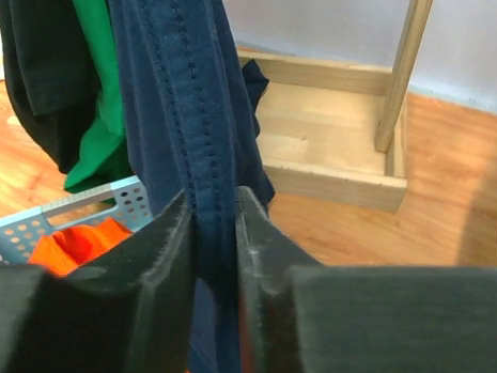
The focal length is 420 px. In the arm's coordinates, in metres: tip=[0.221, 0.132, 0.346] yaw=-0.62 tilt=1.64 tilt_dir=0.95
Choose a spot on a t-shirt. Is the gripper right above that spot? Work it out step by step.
T-shirt: pixel (176, 49)
Going straight down, the gripper lands at: (217, 197)
Gap right in the image ≈ -0.005 m
Gap up in the image ≈ 0.000 m
Image right, in the arm's axes = (cos(yaw), sin(yaw)) = (cos(-0.62), sin(-0.62)) = (0.814, -0.581)
Image up, in the arm's axes = (-sin(yaw), cos(yaw)) = (0.581, 0.814)
Move = gap right × image right + gap up × image up = -0.005 × (0.814, -0.581) + 0.000 × (0.581, 0.814) = (-0.004, 0.003) m
Target = tip + move = (0.221, 0.132) + (-0.004, 0.003) = (0.217, 0.135) m
Distance to move = √((-0.004)² + 0.003²) = 0.005 m
Lined up (within 0.02 m)? 0.005 < 0.02, so yes
